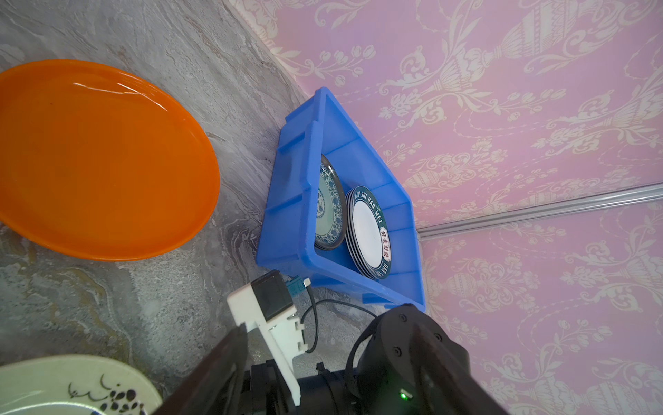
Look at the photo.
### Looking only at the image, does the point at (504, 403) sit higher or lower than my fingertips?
The point at (504, 403) is lower in the image.

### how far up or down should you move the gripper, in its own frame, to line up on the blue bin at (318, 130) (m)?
Go 0.034 m up.

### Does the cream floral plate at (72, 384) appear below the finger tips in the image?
Yes.

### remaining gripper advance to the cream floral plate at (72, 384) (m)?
0.020 m more.

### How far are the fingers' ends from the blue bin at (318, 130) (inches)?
About 9.3 in from the blue bin at (318, 130).

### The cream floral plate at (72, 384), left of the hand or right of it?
Left.

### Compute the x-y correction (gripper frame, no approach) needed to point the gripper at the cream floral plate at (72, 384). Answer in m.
Go 0.154 m left and 0.066 m down.

